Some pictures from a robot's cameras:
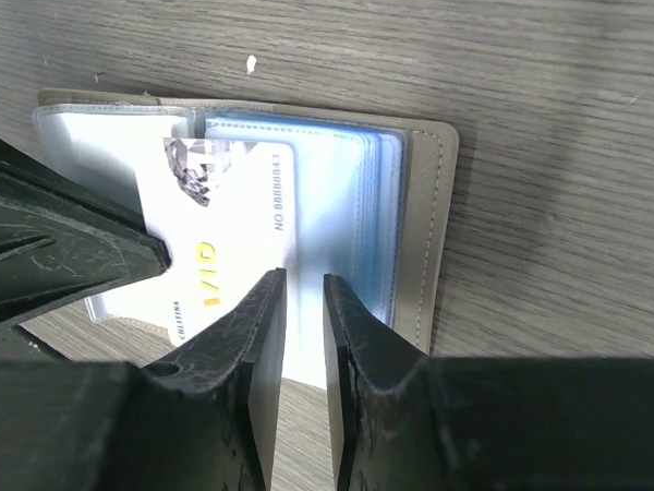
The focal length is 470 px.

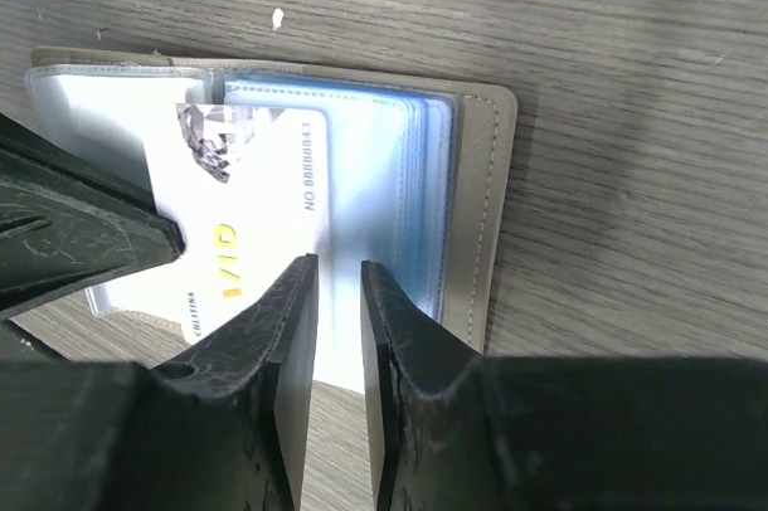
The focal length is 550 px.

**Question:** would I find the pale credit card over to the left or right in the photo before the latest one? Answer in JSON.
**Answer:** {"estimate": "left"}

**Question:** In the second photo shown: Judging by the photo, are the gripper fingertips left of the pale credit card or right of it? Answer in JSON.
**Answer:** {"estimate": "right"}

